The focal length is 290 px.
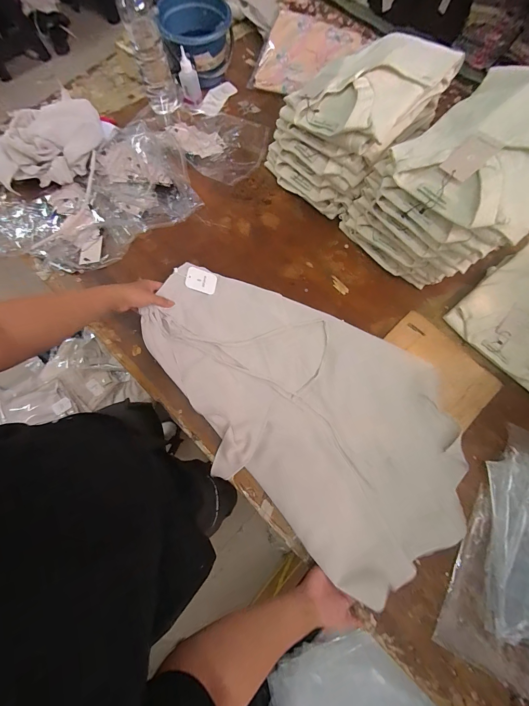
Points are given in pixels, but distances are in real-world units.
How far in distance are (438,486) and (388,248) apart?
504mm

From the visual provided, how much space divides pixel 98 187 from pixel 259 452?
742 millimetres

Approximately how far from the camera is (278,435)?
1.941 feet

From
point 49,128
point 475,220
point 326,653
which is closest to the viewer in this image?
point 475,220

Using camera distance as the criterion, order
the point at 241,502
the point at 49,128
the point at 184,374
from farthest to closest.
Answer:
the point at 241,502, the point at 49,128, the point at 184,374

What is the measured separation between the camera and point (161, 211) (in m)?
0.736

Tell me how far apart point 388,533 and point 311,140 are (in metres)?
0.823

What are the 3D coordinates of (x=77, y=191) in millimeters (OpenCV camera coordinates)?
(-472, -407, 733)

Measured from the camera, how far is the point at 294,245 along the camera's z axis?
0.726 meters

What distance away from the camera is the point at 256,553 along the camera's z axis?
117.0cm

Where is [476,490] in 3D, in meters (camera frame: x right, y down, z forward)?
(0.425, 0.275, 0.582)

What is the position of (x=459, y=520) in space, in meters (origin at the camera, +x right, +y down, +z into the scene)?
(0.367, 0.316, 0.548)

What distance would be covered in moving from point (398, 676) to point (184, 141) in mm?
1506

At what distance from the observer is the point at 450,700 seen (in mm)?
488

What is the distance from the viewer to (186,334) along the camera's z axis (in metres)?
0.649

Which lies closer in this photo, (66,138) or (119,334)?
(119,334)

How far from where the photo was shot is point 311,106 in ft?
1.963

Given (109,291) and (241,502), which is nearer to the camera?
(109,291)

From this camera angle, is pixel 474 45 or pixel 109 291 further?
pixel 474 45

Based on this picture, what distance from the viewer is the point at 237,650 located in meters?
0.355

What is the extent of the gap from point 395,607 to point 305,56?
136.2 centimetres

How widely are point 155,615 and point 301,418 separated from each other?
0.373 m

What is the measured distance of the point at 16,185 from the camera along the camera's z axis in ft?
2.367
